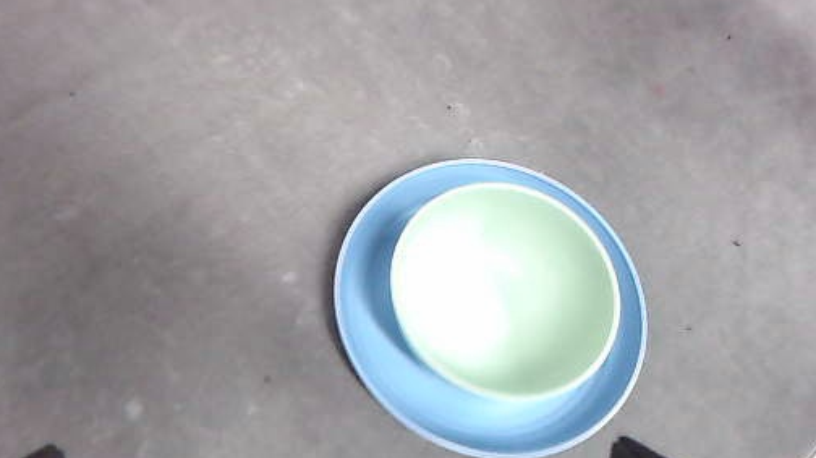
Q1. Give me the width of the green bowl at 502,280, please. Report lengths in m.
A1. approximately 0.135 m

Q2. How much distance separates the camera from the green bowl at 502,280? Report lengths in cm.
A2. approximately 49.3 cm

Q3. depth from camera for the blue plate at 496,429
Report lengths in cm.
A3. approximately 44.8 cm

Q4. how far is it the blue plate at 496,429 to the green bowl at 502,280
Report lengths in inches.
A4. approximately 4.0 in

